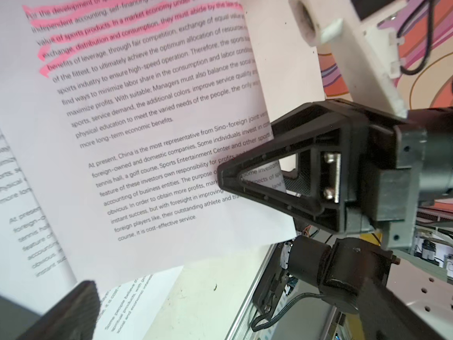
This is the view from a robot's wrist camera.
planar end effector move to the aluminium rail seen at (236, 323): Right: 2 centimetres; down: 27 centimetres.
the aluminium rail seen at (236, 323) ahead of fingertips along the tool axis: 16 centimetres.
